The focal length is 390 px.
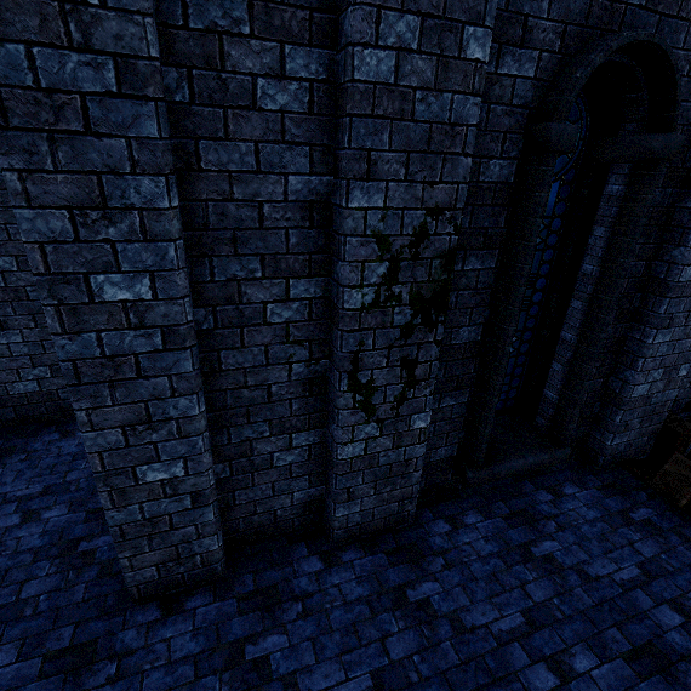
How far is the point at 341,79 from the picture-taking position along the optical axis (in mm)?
2491

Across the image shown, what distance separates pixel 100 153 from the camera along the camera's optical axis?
209cm

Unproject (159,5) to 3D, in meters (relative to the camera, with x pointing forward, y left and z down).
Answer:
(2.14, 1.04, -1.89)

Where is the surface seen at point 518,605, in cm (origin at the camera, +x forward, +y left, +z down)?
(365, -161, 243)

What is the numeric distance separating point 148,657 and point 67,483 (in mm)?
2561

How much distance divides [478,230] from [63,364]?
3336 millimetres

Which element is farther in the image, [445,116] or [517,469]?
[517,469]

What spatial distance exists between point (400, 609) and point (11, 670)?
3.15m

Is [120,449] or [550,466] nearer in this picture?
[120,449]

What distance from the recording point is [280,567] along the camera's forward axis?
388 centimetres

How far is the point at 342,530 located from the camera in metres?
4.06

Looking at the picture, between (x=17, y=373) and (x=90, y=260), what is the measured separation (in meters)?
4.46

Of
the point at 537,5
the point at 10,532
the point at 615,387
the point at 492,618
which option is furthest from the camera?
the point at 615,387

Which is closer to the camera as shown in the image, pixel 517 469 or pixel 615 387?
pixel 517 469

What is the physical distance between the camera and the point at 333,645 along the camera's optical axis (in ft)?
10.8

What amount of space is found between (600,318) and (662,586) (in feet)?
8.94

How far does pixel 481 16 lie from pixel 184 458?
372 centimetres

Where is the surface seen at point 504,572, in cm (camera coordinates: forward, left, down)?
(394, -161, 229)

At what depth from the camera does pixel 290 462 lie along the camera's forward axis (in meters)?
3.82

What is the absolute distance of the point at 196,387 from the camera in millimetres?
2866

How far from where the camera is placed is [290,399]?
3513mm

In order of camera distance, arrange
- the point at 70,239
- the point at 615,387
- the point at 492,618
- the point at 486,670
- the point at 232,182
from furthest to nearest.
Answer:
the point at 615,387 > the point at 492,618 > the point at 486,670 > the point at 232,182 > the point at 70,239

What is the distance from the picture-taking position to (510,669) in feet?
10.4
